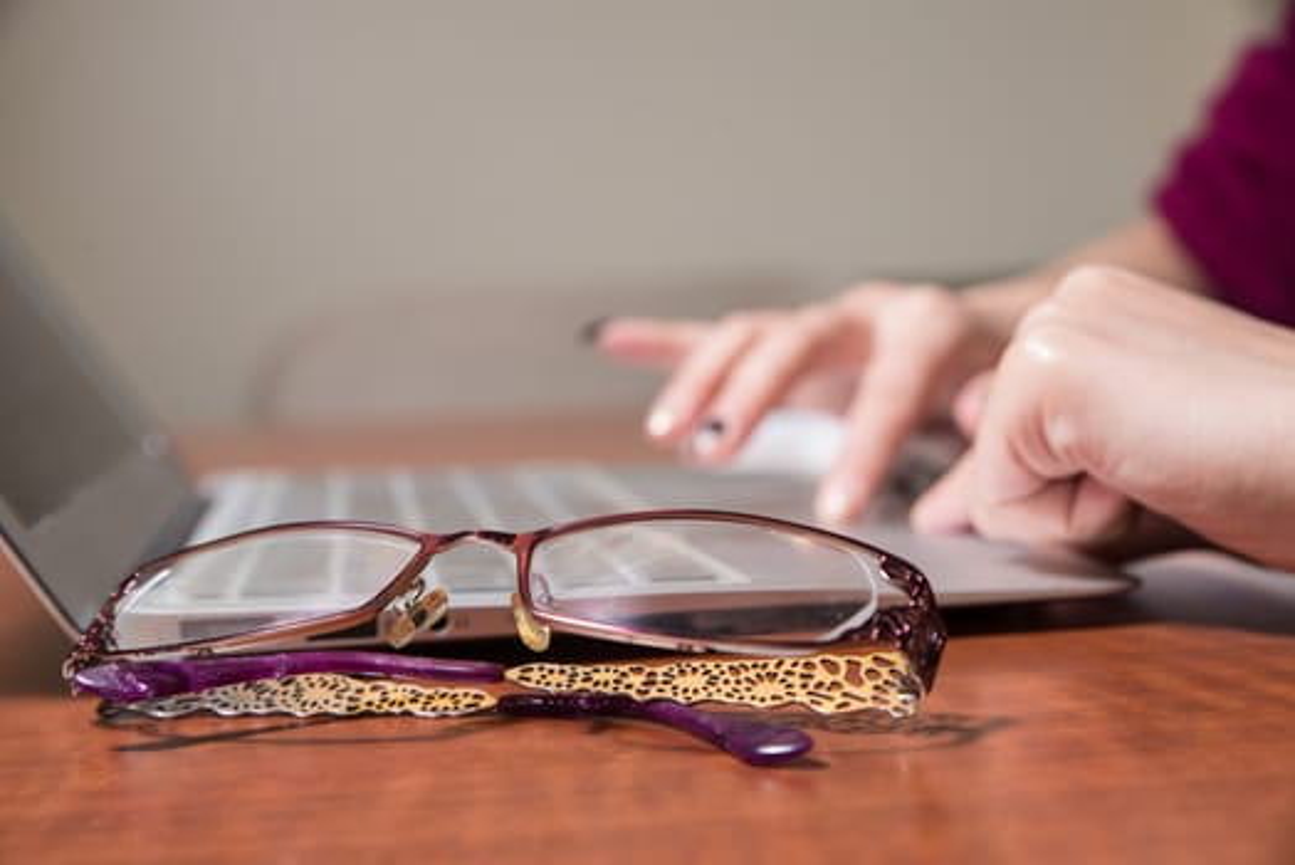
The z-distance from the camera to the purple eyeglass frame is 14.5 in.
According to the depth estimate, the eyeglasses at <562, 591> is 15.0 in from the camera.
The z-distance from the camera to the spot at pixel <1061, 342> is 15.9 in.
